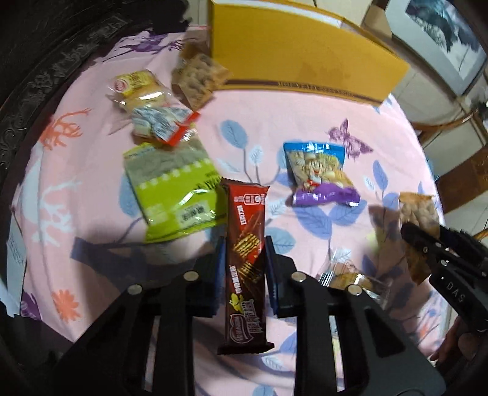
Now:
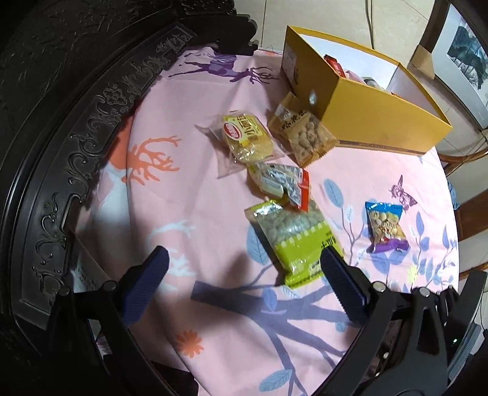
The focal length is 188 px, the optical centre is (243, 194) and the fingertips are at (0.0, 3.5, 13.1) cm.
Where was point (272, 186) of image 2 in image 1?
[139, 125]
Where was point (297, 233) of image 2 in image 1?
[163, 173]
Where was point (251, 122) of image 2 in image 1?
[141, 75]
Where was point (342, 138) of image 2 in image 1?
[247, 76]
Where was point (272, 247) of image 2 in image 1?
[134, 191]
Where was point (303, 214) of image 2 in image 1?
[177, 153]
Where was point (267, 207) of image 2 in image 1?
[140, 150]
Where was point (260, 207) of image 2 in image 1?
[132, 152]
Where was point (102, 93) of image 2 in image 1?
[34, 79]
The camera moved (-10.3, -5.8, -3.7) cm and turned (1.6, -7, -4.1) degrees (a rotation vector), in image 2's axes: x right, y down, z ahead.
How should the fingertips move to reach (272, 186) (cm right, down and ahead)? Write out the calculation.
Match in image 1: (139, 125)
Lens distortion: too large to triangulate
Depth by eye ~ 19.6 cm
Right of the camera = (x - centre x) * depth / focal length = (272 - 243) * 19.6 / 188 = 3.0 cm
Down from the camera = (y - centre y) * depth / focal length = (186 - 194) * 19.6 / 188 = -0.8 cm
Offset = (right, down, depth) - fingertips = (3.0, -0.8, 19.6) - (0.0, 3.5, 13.1) = (3.0, -4.3, 6.5) cm
Between the fingers? no
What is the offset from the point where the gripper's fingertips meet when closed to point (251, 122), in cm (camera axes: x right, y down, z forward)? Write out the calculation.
Match in image 1: (141, 75)
Lens distortion: too large to triangulate
Depth by eye ~ 22.5 cm
Right of the camera ~ 1.0 cm
Down from the camera ~ -9.1 cm
Offset = (right, down, depth) - fingertips = (1.0, -9.1, 22.5) - (0.0, 3.5, 13.1) = (1.0, -12.6, 9.4) cm
Between the fingers? no
